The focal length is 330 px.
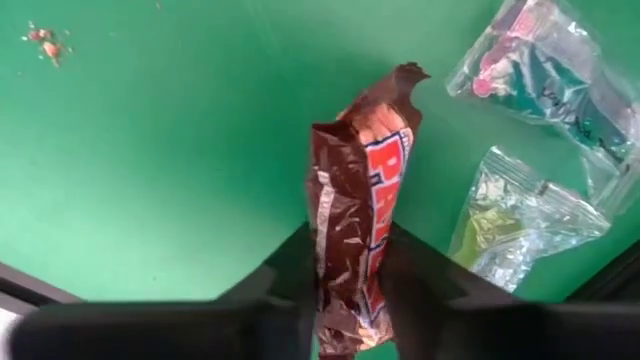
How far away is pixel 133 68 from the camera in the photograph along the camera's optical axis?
8.7 cm

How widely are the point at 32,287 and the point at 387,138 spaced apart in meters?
0.128

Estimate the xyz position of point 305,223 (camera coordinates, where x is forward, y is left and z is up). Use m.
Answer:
(0.099, 0.004, -0.014)

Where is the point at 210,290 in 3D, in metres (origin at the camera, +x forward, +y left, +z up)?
(0.117, 0.039, -0.041)

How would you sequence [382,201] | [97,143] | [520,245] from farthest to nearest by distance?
[520,245] > [97,143] > [382,201]

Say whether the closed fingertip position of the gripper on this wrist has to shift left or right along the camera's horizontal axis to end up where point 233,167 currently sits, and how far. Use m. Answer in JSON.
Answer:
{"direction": "left", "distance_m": 0.037}

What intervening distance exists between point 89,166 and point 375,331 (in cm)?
9.5

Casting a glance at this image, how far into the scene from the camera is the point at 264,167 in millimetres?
101

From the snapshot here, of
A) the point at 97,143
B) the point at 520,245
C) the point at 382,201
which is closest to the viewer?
the point at 382,201

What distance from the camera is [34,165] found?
9.5 centimetres

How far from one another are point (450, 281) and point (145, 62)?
0.092 meters

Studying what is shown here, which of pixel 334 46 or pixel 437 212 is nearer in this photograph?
pixel 334 46

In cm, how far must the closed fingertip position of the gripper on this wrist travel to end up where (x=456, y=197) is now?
3.8

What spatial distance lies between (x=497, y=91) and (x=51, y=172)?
13.4 cm

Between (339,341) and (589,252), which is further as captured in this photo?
(589,252)

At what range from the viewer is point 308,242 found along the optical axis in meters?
0.083

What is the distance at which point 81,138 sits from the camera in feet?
0.305

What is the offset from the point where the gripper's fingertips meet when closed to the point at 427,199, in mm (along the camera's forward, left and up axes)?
(1, -26, 11)

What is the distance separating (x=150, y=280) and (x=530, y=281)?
14.3cm

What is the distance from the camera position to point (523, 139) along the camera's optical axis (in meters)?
0.104

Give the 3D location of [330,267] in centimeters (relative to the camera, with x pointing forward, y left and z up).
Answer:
(8.0, -0.3, -2.2)

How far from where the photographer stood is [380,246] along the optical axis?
8.1 centimetres

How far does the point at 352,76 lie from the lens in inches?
3.66

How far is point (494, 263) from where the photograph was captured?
0.121 metres

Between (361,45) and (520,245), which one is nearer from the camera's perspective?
(361,45)

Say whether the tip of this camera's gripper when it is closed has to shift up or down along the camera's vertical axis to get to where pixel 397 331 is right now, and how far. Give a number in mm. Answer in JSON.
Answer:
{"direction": "down", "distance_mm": 22}

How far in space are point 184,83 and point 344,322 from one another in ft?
0.254
